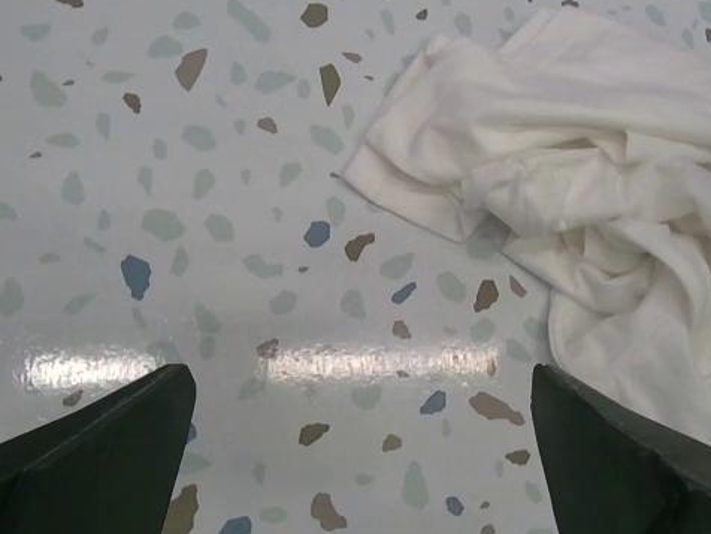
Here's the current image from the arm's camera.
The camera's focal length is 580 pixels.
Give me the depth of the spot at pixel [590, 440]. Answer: 102 mm.
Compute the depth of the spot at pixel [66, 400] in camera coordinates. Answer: I'd estimate 256 mm.
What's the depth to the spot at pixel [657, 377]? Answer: 280 mm or so.
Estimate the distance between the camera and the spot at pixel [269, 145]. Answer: 312 mm or so.
